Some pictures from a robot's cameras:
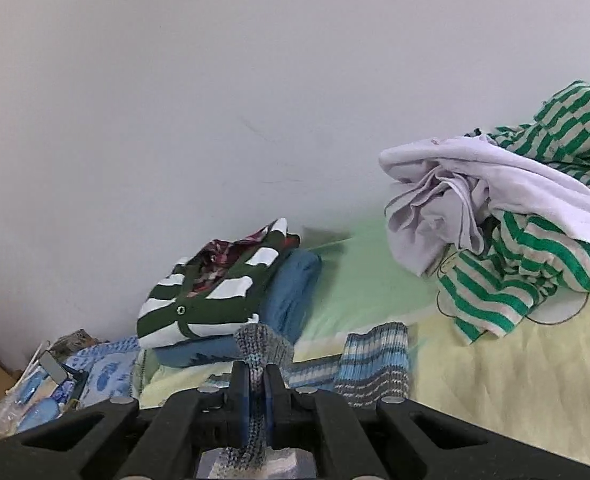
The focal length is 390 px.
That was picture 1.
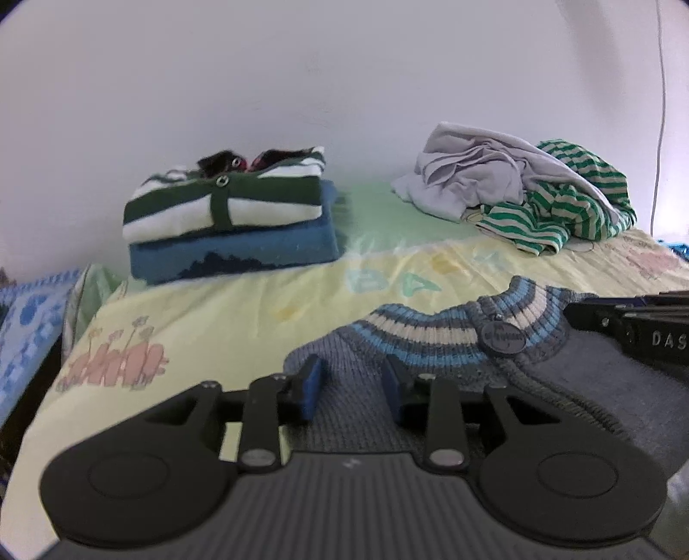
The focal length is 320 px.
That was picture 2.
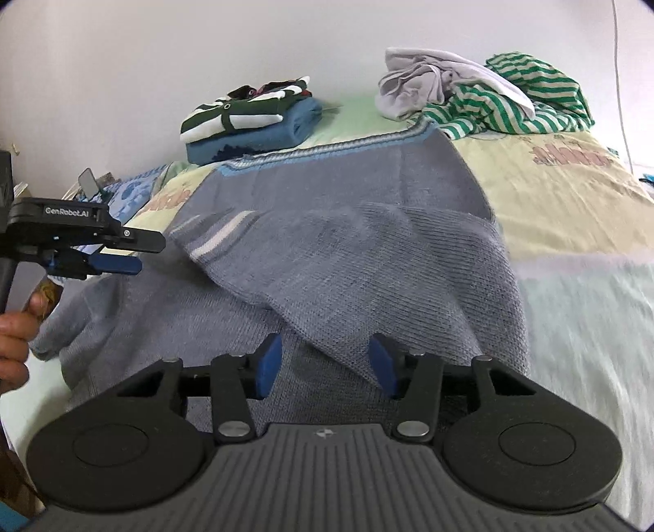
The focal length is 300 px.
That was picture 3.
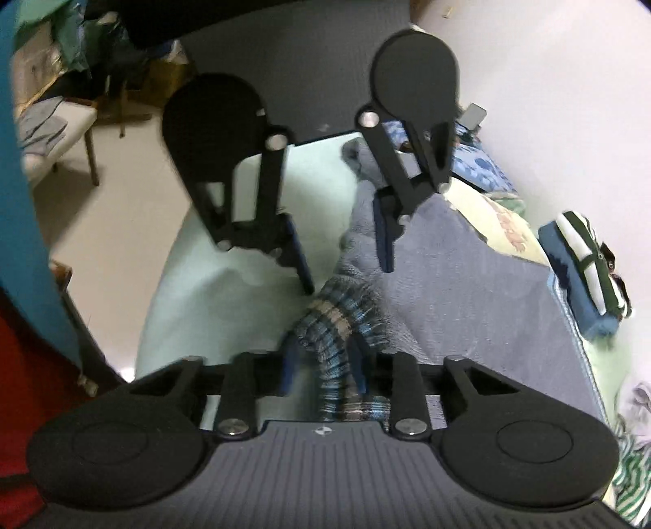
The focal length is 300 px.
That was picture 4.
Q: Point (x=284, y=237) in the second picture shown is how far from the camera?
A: 30.4 centimeters
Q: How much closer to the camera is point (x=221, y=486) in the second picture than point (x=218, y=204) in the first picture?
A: 59.3 centimeters
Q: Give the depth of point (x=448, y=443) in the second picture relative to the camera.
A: 6.4 centimeters
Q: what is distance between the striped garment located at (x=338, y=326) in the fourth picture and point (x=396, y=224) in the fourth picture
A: 5.8 centimeters
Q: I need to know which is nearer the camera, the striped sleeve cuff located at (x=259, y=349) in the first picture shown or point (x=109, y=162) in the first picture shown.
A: the striped sleeve cuff located at (x=259, y=349) in the first picture shown
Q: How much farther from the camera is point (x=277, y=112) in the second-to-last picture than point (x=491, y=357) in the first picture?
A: 15.0 centimeters
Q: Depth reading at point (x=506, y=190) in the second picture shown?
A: 36.5 centimeters
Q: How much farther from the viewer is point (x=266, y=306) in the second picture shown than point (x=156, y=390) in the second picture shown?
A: 8.2 centimeters
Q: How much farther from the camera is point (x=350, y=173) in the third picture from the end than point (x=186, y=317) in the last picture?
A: 35.8 centimeters
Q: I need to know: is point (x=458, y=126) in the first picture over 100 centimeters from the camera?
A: no
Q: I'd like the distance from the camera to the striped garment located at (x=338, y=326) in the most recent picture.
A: 14.8 centimeters
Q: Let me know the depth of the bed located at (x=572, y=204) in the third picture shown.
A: 20.4 centimeters
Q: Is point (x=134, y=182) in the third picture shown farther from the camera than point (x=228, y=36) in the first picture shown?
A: yes
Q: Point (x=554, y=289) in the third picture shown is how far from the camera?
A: 15.4 centimeters
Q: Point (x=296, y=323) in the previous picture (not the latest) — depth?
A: 17.3 centimeters
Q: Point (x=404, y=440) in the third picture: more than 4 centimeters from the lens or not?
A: yes
